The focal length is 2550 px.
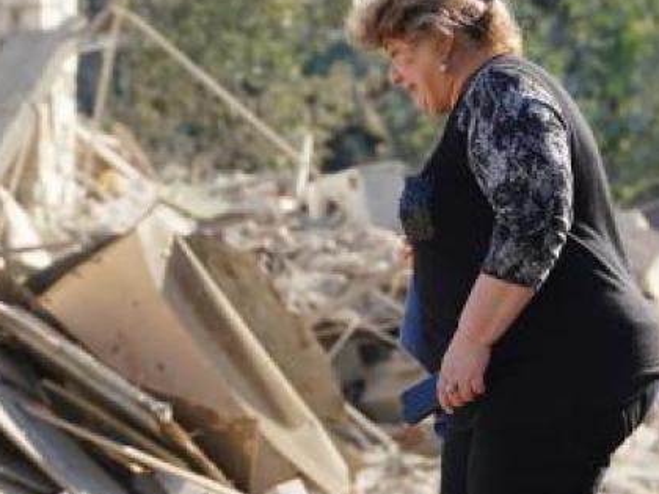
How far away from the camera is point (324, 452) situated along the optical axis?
433 inches

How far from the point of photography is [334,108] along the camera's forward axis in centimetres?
2956

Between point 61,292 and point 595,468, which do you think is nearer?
point 595,468

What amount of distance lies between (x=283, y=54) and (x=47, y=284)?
18604mm

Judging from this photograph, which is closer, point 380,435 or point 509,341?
point 509,341

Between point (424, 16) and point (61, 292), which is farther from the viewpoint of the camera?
point (61, 292)

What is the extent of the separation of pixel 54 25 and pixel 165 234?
7.82 metres

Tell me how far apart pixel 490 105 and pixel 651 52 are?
2764 centimetres

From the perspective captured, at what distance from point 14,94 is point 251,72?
12333 mm

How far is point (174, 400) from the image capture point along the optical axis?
35.1ft

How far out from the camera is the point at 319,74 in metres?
31.8

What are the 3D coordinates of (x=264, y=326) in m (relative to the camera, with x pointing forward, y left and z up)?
(11.72, 0.30, -0.37)

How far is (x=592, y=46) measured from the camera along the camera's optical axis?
108ft

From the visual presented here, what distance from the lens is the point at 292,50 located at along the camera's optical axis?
29.9 m

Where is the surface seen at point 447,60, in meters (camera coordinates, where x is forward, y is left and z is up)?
(5.12, -0.24, 0.38)

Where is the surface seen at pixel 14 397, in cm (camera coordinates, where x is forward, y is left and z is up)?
(1010, 123, -59)

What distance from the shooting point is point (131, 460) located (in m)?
9.91

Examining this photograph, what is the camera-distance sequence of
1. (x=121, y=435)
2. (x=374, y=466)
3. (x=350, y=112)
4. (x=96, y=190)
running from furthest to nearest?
(x=350, y=112)
(x=96, y=190)
(x=374, y=466)
(x=121, y=435)

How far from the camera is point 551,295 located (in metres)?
4.98

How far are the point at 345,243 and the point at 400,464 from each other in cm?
501

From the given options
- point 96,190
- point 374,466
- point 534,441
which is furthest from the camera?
point 96,190

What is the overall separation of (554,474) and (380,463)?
7.59 meters

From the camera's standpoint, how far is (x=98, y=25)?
57.7ft
